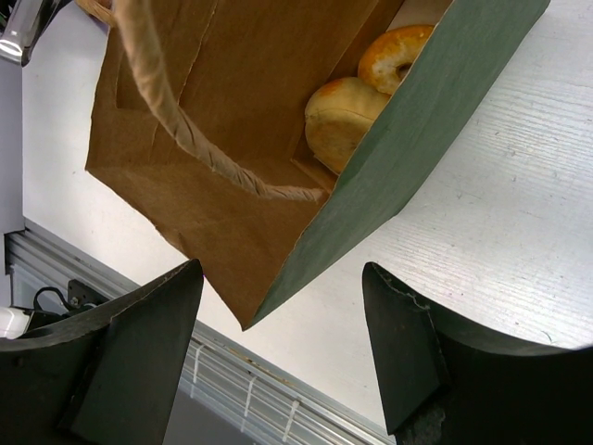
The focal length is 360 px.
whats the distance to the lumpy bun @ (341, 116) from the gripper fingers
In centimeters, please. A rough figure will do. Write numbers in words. nineteen centimetres
